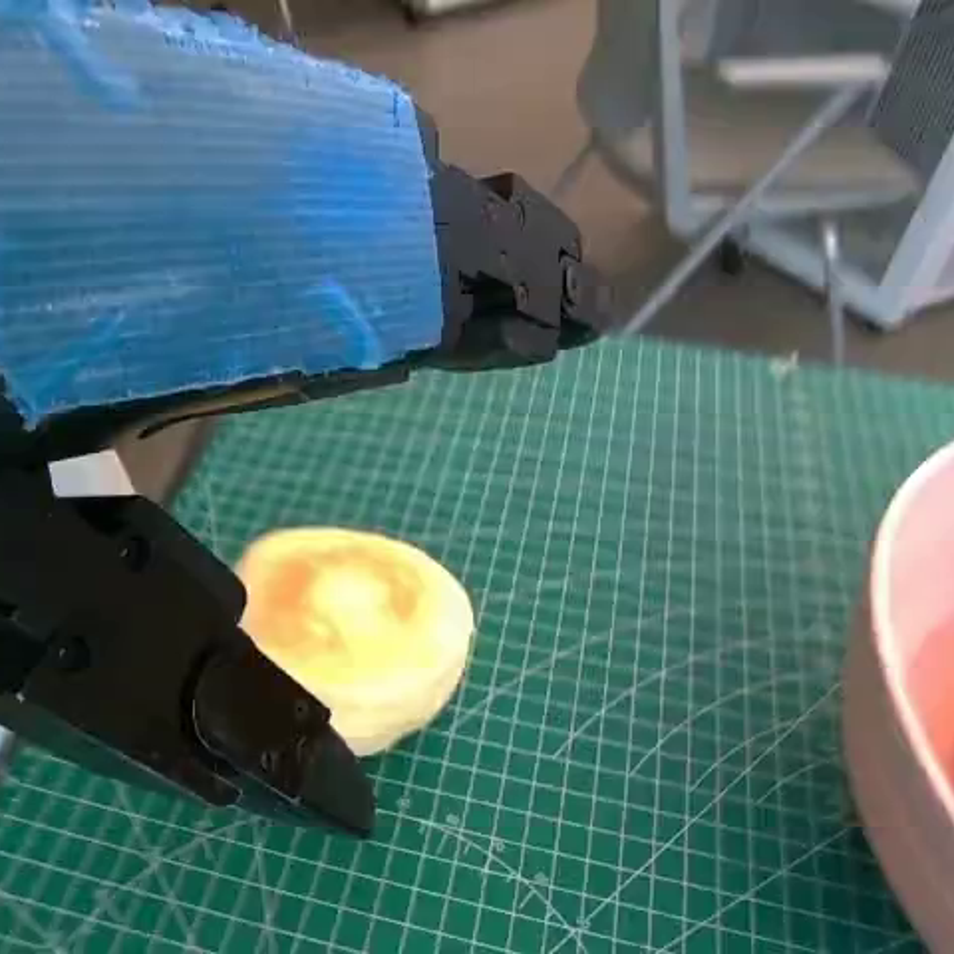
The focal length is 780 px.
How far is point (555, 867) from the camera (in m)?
0.227
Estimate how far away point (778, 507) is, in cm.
31.7
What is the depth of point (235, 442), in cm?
33.9
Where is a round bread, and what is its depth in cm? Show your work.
Location: (354, 627)
Opposite edges: (280, 530), (443, 707)
Span in pixels = sqrt((443 - 280)**2 + (707 - 530)**2) = 241 px
Actual span ~ 7.4 cm
Distance = focal length * actual span / span in pixels = 780 * 7.4 / 241 = 24.0 cm
